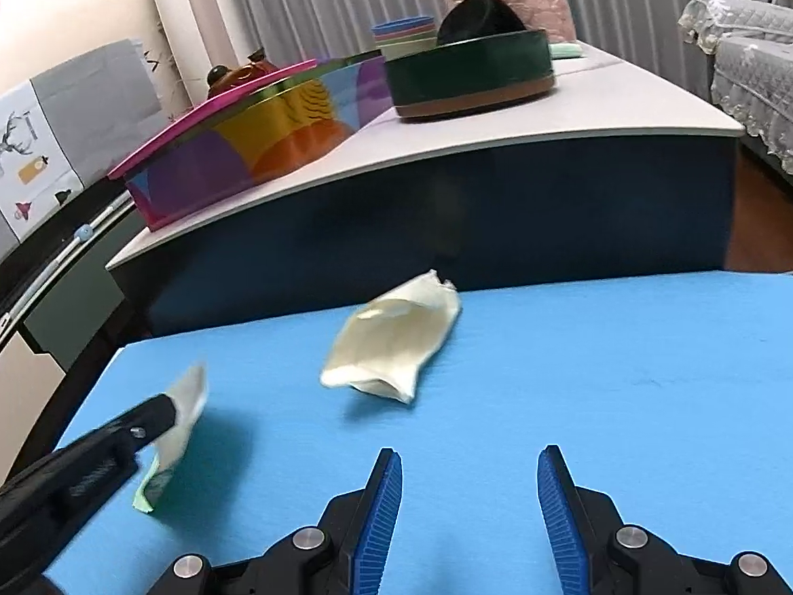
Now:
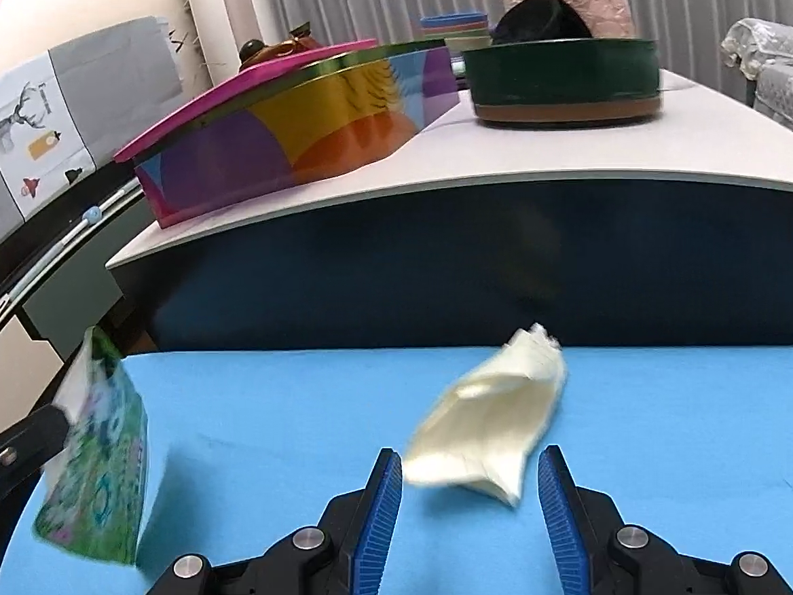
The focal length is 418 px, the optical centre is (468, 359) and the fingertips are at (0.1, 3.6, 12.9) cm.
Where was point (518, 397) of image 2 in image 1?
[414, 321]
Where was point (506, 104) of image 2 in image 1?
[419, 101]
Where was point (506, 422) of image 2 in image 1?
[406, 342]
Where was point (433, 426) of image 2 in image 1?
[343, 344]
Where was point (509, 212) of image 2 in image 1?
[423, 184]
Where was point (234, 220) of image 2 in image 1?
[206, 218]
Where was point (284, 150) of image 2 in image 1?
[243, 159]
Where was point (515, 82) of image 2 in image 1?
[421, 83]
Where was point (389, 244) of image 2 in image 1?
[324, 222]
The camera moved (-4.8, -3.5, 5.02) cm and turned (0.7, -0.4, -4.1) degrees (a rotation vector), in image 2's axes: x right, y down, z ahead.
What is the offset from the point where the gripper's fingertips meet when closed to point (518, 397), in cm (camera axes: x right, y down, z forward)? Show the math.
Same point in image 1: (414, 321)
Lens distortion: small
With the camera's turn undone = (414, 321) rotated by (-0.7, 0.4, 4.1) degrees = (420, 323)
Parallax in x = 420 - 518 = -98 px
Pixels from centre = 420 - 468 = -48 px
Depth = (focal length * move right - pixels from centre * move ahead) / parallax = (418 * (-4.8) - (-48) * 5.02) / (-98) = (-2006.4 - (-240.96)) / (-98) = -1765.44 / (-98) = 18.0 cm
Right of the camera = (x - centre x) * depth / focal length = (518 - 468) * 18.0 / 418 = 2.2 cm
Down from the camera = (y - centre y) * depth / focal length = (397 - 359) * 18.0 / 418 = 1.6 cm
Offset = (right, down, depth) - fingertips = (2.2, 1.6, 18.0) - (0.1, 3.6, 12.9) = (2.1, -2.0, 5.1) cm
Is that point where the fingertips would close? no
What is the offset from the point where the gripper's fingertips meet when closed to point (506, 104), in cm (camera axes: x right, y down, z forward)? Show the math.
Same point in image 1: (419, 101)
Lens distortion: too large to triangulate
Estimated depth: about 23.2 cm
Right of the camera: about 2.4 cm
Down from the camera: about -16.4 cm
Offset = (right, down, depth) - fingertips = (2.4, -16.4, 23.2) - (0.1, 3.6, 12.9) = (2.3, -20.0, 10.3) cm
Is that point where the fingertips would close? no
